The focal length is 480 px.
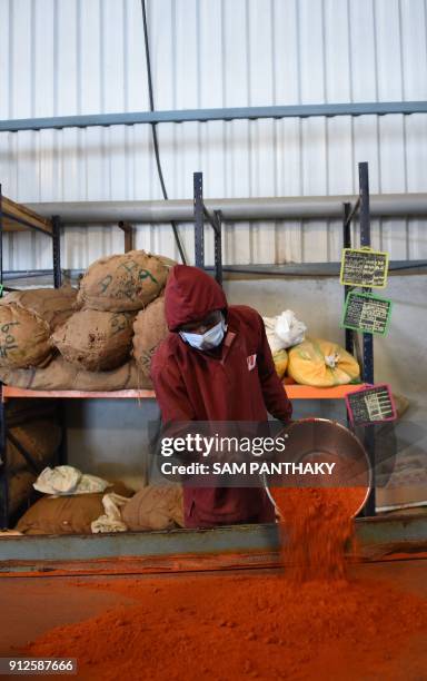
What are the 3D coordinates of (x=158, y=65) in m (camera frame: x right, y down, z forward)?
(-0.37, -1.86, 3.26)

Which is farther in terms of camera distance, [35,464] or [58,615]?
[35,464]

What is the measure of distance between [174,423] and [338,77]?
2748mm

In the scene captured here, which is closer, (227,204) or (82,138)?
(227,204)

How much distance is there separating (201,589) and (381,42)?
11.3 ft

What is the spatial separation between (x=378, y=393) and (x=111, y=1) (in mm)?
3123

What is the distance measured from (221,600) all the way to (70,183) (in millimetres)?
2996

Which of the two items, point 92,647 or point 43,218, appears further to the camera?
point 43,218

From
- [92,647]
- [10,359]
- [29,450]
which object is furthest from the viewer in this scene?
[29,450]

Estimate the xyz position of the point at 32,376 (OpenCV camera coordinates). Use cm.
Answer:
(-96, 19, 256)

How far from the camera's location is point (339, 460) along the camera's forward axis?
4.72 feet

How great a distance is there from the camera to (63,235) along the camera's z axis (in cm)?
333

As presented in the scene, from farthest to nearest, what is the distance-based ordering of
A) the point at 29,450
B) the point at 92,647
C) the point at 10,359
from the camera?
the point at 29,450 → the point at 10,359 → the point at 92,647

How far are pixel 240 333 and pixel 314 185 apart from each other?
1.82 meters

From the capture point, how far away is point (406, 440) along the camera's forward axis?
3.08 meters

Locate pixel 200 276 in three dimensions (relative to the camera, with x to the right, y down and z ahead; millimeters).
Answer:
(-42, -209, 1578)

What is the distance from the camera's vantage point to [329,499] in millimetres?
1357

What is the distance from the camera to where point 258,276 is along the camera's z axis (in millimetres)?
3227

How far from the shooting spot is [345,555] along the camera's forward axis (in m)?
1.35

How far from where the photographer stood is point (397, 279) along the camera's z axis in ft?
10.4

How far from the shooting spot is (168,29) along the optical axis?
324 centimetres

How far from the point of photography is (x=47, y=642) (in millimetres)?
1025

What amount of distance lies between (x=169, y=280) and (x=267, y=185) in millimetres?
1910
